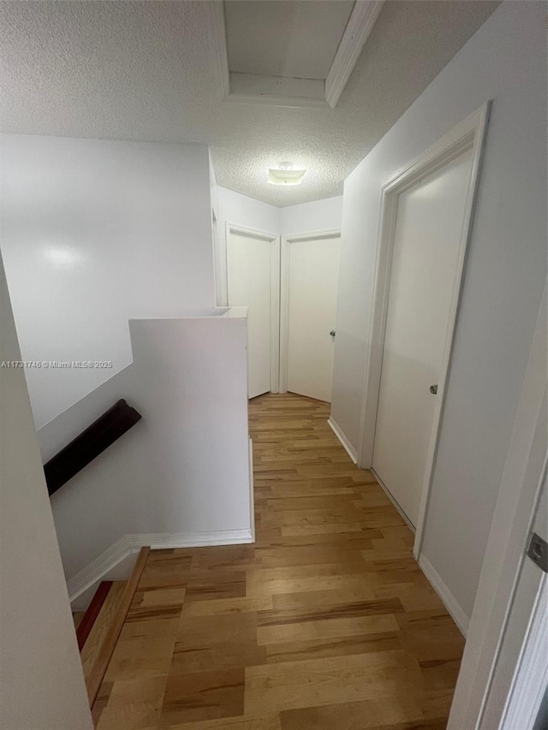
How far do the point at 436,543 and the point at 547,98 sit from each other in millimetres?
1683

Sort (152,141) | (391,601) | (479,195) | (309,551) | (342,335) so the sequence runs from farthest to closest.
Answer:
(342,335), (152,141), (309,551), (391,601), (479,195)

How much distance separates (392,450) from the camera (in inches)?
72.0

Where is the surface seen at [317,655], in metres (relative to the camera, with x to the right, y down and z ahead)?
(0.17, 1.12, 1.05)

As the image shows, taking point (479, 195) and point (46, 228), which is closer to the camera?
point (479, 195)

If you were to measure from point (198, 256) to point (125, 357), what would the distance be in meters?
0.96

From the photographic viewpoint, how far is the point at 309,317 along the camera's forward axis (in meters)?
3.40

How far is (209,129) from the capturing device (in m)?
1.69

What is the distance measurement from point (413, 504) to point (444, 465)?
51 cm

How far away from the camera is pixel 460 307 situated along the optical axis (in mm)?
1124

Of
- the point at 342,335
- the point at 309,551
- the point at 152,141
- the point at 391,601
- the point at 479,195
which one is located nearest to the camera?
the point at 479,195

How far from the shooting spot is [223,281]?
276 cm

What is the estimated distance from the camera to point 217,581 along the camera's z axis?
4.35ft

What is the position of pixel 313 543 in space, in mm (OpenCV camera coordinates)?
(222, 999, 1521)

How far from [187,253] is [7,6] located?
3.94ft

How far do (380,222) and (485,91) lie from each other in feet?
2.63

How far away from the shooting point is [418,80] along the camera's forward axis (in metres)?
1.26

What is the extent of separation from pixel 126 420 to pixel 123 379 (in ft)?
0.64

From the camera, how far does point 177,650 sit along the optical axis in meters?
1.07

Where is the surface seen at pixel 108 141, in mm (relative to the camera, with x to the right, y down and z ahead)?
(-1119, -1509, 1841)

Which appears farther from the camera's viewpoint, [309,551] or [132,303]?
[132,303]

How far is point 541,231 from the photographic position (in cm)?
79
